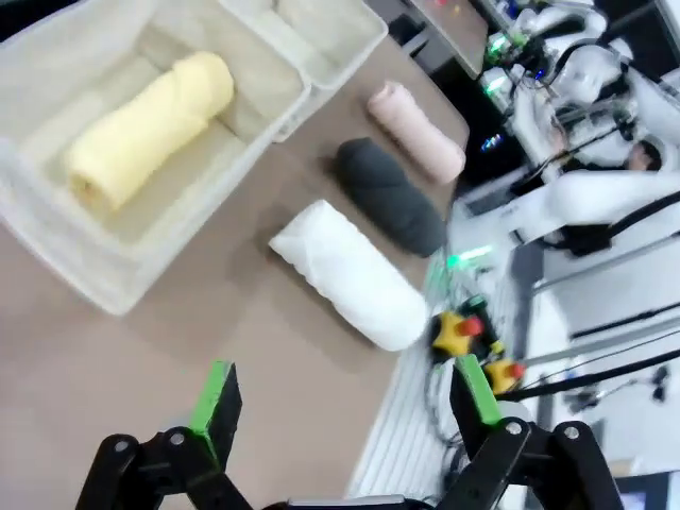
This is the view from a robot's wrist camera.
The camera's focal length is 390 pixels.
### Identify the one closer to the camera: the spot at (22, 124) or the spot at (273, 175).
The spot at (22, 124).

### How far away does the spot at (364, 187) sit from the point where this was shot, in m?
~0.53 m.

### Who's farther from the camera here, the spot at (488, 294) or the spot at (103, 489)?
The spot at (488, 294).

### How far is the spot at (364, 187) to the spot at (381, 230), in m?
~0.09 m.

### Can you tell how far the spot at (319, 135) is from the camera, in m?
~0.57 m.

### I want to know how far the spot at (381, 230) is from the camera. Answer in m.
~0.59 m.

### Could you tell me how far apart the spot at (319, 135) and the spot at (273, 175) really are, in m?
~0.13 m.

